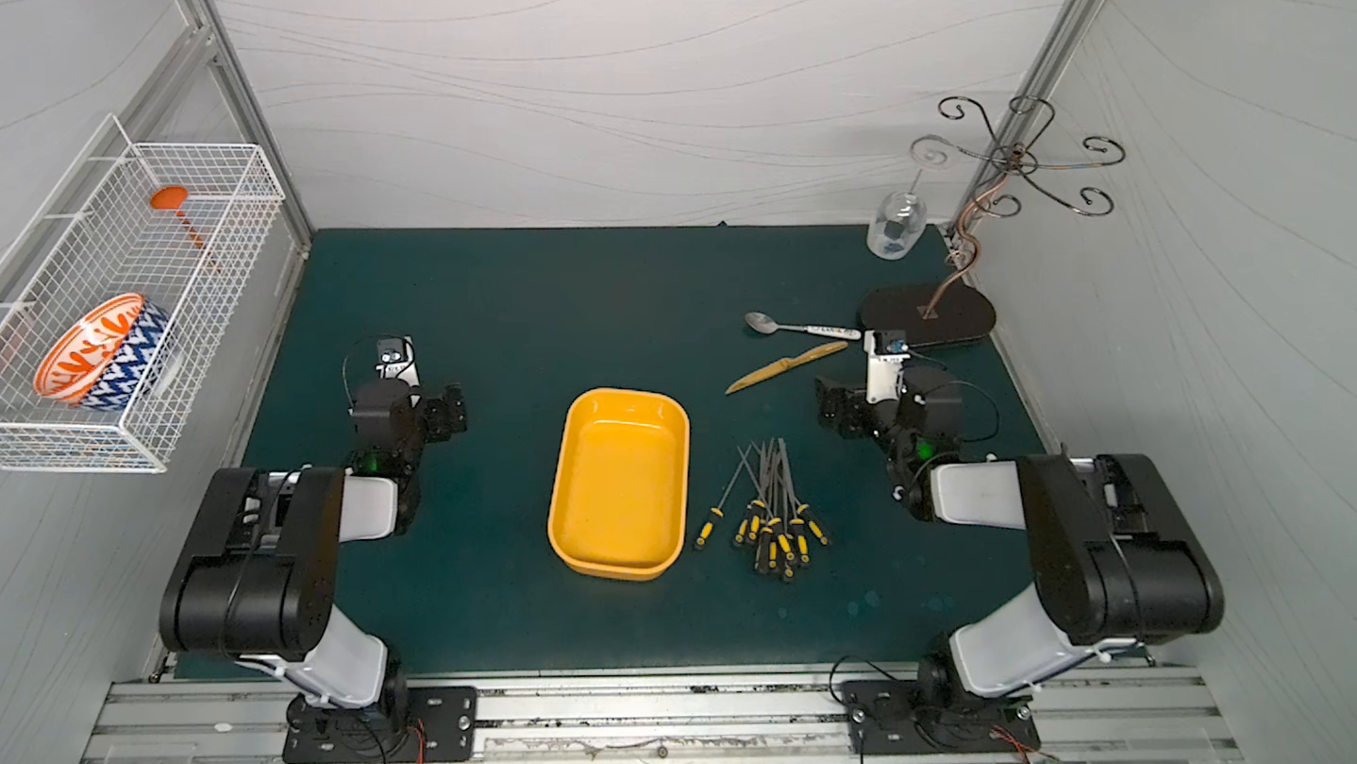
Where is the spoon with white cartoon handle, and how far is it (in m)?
(753, 320), 1.095 m
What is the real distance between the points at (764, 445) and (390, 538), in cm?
52.0
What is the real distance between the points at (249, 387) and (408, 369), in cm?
43.0
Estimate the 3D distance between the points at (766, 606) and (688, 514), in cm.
14.5
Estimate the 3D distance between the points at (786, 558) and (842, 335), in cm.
38.9
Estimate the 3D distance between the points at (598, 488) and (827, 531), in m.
0.296
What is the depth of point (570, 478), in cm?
92.7
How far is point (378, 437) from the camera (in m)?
0.733
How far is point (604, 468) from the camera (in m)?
0.941
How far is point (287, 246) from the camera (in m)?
1.230
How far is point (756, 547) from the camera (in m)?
0.857
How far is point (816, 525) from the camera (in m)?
0.883
